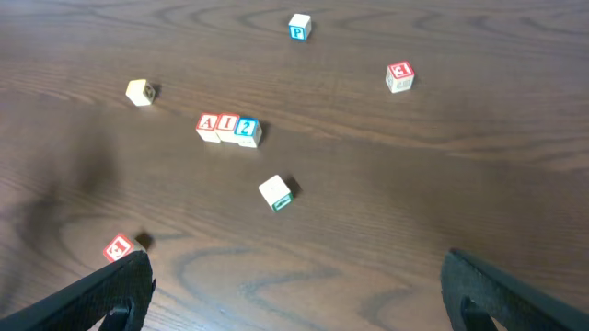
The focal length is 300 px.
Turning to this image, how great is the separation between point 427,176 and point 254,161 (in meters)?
0.235

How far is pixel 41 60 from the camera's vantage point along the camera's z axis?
62.3cm

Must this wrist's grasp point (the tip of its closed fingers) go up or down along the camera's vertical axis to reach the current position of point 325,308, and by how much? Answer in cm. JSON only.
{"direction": "down", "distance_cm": 12.6}

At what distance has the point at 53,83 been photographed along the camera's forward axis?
58.1cm

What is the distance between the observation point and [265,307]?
1.114 ft

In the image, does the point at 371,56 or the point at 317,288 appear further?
the point at 371,56

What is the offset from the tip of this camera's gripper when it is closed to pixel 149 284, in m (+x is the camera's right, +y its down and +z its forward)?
(-0.046, 0.005, 0.002)

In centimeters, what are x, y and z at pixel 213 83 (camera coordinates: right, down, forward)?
(-13.7, -14.1, 51.8)

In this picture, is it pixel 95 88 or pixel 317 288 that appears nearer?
pixel 317 288

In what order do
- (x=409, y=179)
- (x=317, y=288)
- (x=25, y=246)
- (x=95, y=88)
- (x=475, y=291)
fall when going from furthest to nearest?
(x=95, y=88), (x=25, y=246), (x=409, y=179), (x=317, y=288), (x=475, y=291)

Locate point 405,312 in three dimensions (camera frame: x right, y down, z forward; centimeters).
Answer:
(12.2, 15.9, 31.8)

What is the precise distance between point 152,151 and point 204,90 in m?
0.135

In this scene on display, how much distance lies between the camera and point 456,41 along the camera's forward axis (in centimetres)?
48.5

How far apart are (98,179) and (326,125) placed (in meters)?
0.360

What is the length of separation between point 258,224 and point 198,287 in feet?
0.338

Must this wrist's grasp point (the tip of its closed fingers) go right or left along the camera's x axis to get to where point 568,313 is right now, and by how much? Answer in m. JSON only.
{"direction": "right", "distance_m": 0.053}

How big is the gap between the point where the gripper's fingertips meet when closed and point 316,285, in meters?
0.271

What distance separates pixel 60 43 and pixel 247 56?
439mm

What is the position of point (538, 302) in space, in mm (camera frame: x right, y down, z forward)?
(52, 29, 62)

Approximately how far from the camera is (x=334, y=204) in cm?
38.5

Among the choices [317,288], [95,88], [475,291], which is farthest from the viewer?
[95,88]

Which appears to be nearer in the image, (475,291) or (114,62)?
(475,291)

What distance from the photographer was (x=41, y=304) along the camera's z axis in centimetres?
6.3

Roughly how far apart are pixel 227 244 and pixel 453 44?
1.529 feet

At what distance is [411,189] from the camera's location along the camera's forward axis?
0.379m

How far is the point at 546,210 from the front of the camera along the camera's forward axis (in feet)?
1.129

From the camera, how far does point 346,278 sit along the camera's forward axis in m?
0.342
